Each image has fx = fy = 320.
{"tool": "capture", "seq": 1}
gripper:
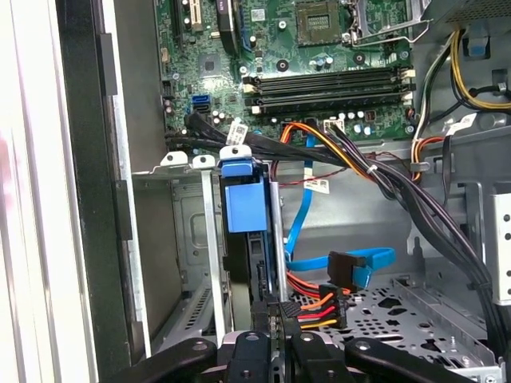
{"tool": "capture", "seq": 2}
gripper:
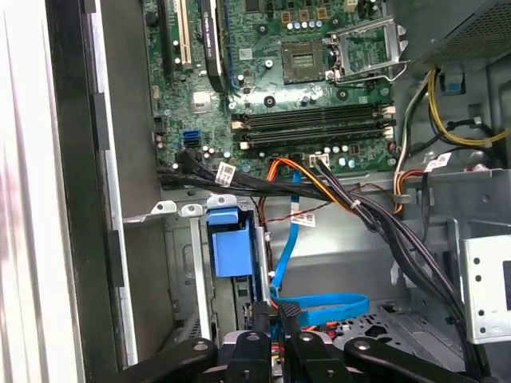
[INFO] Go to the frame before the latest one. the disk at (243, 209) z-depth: 18 cm
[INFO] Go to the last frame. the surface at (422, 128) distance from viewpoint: 33 cm
